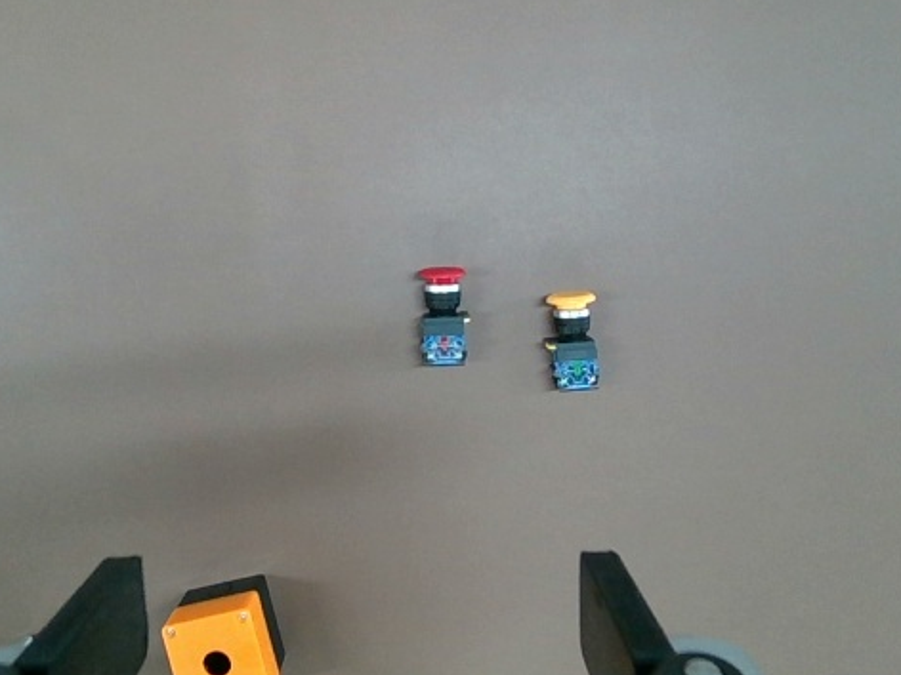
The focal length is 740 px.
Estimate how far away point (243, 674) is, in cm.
57.5
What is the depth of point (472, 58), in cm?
59.6
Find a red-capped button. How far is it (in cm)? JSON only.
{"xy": [445, 315], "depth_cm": 59.6}
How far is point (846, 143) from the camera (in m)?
0.60
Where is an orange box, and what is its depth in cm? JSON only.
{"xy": [218, 645], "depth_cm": 57.3}
